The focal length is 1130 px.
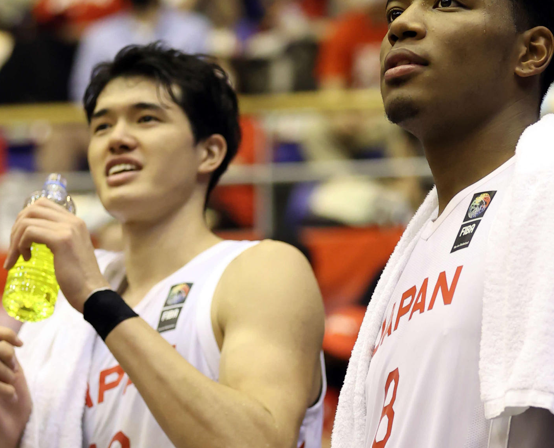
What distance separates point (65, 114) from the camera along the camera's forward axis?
7100 millimetres

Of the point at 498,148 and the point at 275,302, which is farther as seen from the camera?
the point at 275,302

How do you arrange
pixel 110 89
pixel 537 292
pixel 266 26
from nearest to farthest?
pixel 537 292, pixel 110 89, pixel 266 26

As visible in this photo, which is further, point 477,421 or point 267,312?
point 267,312

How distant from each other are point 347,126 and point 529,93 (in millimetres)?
4269

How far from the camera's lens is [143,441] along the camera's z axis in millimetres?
2723

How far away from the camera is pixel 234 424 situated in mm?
2390

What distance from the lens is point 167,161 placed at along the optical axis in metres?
3.04

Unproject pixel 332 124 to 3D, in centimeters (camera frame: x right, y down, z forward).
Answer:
(32, -58, 659)

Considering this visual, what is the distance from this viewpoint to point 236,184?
647cm

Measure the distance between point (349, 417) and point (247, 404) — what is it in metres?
0.23

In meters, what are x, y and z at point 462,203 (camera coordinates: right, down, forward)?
(0.37, -0.04, 2.25)

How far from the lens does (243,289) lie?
8.90 feet

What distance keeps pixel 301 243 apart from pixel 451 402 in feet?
7.45

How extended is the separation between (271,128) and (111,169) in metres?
3.70

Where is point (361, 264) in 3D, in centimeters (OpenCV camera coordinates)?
(44, 21, 587)

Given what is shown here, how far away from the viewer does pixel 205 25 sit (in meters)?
8.58

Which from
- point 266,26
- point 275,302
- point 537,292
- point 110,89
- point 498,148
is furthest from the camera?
point 266,26

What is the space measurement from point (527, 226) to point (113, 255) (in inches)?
67.4

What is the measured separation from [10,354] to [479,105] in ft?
4.26

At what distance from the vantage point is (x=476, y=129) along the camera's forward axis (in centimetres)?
225

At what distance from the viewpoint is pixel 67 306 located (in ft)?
10.3
